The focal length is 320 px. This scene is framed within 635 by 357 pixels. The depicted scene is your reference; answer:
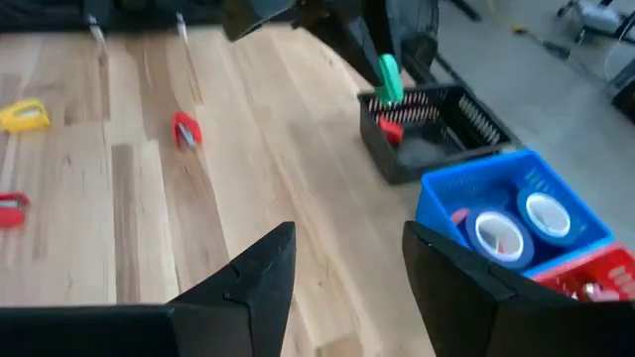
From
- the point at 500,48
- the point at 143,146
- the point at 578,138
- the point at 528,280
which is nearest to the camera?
the point at 528,280

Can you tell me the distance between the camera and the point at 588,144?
6.217 ft

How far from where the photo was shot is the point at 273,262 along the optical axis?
7.5 centimetres

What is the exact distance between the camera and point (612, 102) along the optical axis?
2.201 metres

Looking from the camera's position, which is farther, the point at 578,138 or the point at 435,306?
the point at 578,138

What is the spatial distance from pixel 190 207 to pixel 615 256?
39.0cm

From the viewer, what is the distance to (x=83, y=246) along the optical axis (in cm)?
26.4

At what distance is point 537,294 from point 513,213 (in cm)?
28.0

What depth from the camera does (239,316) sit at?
0.054 meters

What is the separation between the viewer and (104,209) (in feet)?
0.939

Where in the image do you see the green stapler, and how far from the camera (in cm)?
(390, 76), 24.5 cm

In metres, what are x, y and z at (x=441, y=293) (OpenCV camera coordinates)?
(0.029, 0.028, 0.079)

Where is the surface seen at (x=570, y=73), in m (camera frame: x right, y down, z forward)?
(1.860, -0.804, 2.394)

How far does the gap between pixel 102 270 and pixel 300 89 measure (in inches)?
11.84

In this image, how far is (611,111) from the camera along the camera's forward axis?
2154mm

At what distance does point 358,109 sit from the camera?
427mm

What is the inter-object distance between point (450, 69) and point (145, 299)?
2301 mm

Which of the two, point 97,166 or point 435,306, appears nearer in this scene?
point 435,306
